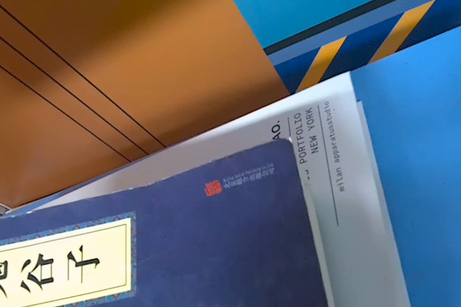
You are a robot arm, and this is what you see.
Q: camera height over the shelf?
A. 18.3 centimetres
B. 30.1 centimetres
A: A. 18.3 centimetres
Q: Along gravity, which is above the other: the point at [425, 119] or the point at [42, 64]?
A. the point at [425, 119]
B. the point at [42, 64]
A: B. the point at [42, 64]
